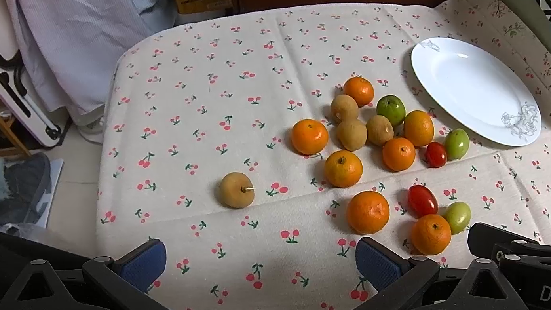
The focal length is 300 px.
Prompt: After the wrist spins the camera half a turn around its viewing axis, where would the brown rough-skinned fruit at (x=236, y=186) be relative to the red tomato at (x=422, y=200): left or right?
Response: right

Prompt: Between the red tomato at (x=422, y=200) and the brown rough-skinned fruit at (x=236, y=186), which would max() with key set to pixel x return, the red tomato at (x=422, y=200) or the brown rough-skinned fruit at (x=236, y=186)?
Response: the red tomato

Prompt: Which border of the frame, left or right, lies nearest the white plate at (x=477, y=90)?
Response: right

